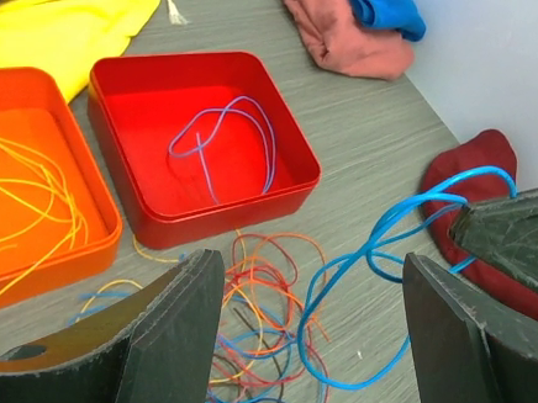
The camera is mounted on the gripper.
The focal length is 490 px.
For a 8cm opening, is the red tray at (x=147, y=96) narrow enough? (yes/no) No.
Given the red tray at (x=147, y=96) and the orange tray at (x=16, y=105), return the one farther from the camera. The red tray.
